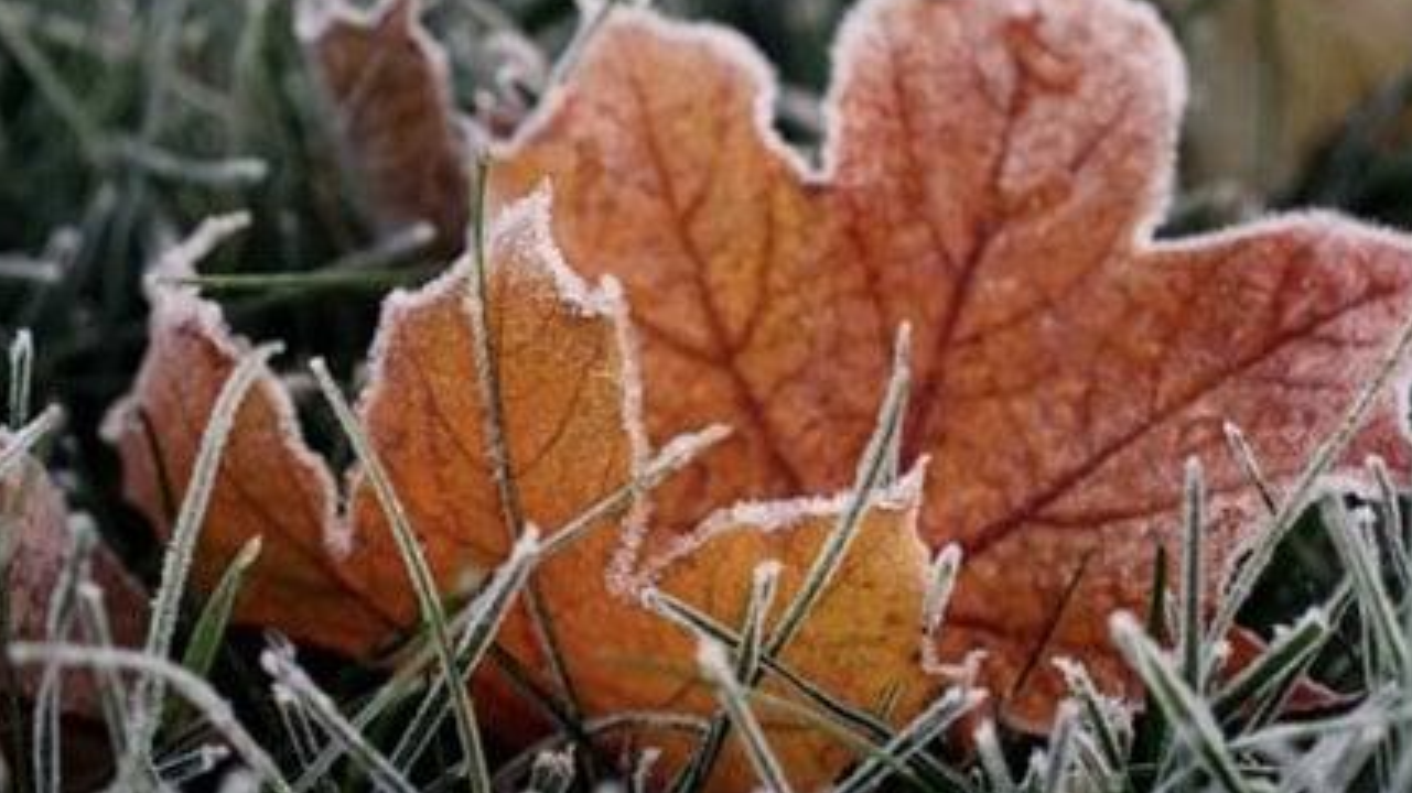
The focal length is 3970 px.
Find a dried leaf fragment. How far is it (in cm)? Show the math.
Location: (983, 289)
Opposite edges: (547, 104), (1407, 460)
Size in the image = √((1407 − 547)² + (460 − 104)²) = 931 px
True size ≈ 6.5 cm
Distance = focal length × true size / size in the image = 3970 × 6.5 / 931 = 27.7 cm
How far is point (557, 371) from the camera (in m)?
0.251
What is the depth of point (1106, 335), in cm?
27.4
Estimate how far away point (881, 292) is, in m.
0.279
